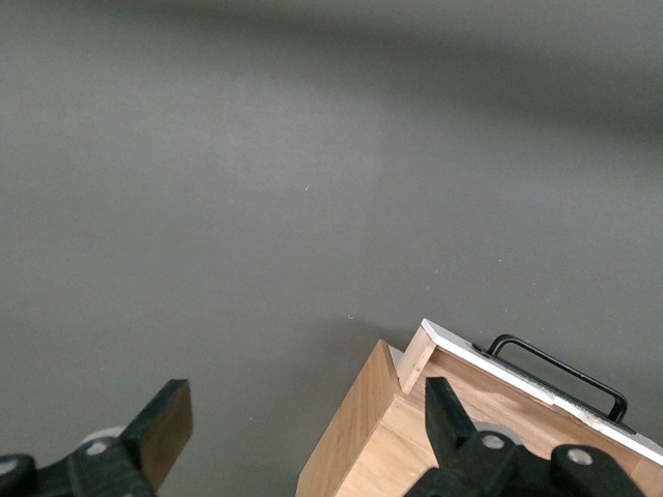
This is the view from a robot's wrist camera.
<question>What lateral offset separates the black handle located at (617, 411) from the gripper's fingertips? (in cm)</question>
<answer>Right by 32.8 cm</answer>
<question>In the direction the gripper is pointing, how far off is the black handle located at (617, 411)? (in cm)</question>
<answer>About 27.3 cm</answer>
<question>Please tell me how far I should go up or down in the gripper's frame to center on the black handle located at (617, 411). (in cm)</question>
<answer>Down by 14.1 cm</answer>
